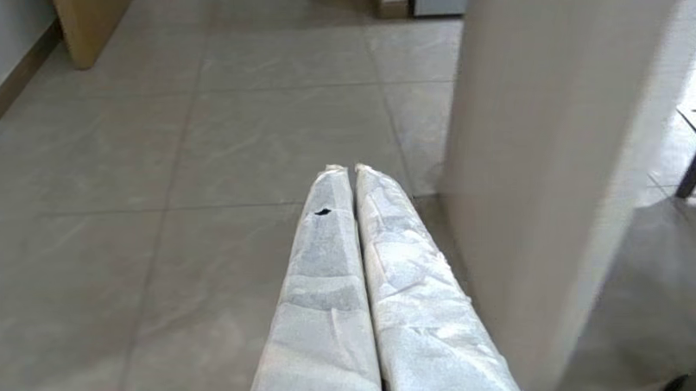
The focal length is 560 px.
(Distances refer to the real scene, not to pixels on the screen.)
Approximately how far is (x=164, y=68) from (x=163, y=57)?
0.340ft

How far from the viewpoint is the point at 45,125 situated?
64.85 inches

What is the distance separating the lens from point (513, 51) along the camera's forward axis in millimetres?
889

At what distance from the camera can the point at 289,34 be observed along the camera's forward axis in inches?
87.44

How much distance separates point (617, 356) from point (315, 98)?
113.3cm

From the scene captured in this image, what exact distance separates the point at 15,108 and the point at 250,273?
1117 mm

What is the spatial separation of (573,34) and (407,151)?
882 mm

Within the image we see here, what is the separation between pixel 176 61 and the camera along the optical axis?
2.015 m

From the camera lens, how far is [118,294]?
44.05 inches

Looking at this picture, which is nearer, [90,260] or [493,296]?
[493,296]

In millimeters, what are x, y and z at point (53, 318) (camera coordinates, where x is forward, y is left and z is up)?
(1062, 585, -245)

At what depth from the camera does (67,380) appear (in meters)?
0.952

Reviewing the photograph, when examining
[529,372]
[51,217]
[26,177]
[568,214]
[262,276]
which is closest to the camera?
[568,214]

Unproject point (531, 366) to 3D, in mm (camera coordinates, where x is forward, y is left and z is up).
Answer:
(866, -277, -261)

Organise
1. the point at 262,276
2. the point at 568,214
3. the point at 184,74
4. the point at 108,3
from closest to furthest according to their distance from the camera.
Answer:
the point at 568,214 < the point at 262,276 < the point at 184,74 < the point at 108,3

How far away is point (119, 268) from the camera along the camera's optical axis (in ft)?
3.867

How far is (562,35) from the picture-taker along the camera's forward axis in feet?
2.388

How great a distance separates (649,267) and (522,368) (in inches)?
19.50

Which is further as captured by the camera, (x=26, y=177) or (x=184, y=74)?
(x=184, y=74)

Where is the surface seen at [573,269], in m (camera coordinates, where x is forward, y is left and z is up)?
(0.727, -0.282, -0.095)

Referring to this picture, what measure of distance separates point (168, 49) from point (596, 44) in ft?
5.825

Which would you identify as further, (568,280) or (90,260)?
(90,260)

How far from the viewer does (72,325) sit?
1052mm
